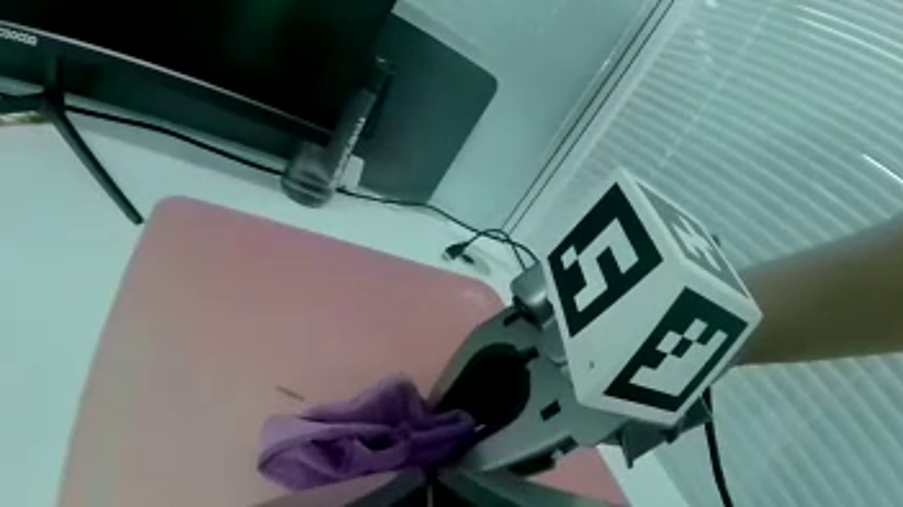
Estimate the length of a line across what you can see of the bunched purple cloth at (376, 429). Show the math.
Physical size ≈ 12.1 cm
Edge pixels: (262, 448), (471, 414)
Size in the image = √((471 - 262)² + (448 - 414)²) = 212 px
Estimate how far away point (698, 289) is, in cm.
12.2
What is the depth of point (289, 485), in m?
0.194
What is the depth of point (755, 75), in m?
0.456
